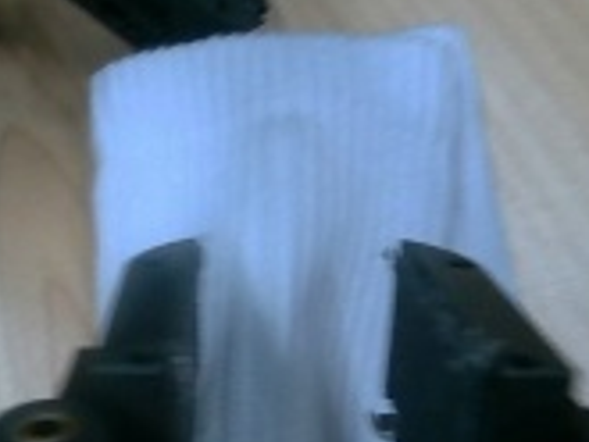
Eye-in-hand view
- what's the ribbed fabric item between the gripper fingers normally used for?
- wearing on a foot
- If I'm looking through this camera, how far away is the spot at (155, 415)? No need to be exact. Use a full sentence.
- In camera coordinates, the spot at (155, 415) has a depth of 7 centimeters.
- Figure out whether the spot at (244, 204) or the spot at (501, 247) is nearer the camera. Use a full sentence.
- Between the spot at (244, 204) and the spot at (501, 247), the nearer to the camera turns out to be the spot at (244, 204).
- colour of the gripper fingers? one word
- Black
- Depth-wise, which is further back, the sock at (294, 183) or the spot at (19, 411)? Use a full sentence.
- In terms of distance to the camera, between the sock at (294, 183) and the spot at (19, 411) the larger belongs to the sock at (294, 183).
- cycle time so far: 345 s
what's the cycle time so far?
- 345 s
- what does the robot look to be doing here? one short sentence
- The gripper seems to be lining up to pick up a sock.
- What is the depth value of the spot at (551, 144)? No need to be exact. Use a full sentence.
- Looking through the camera, the spot at (551, 144) is about 16 centimeters away.
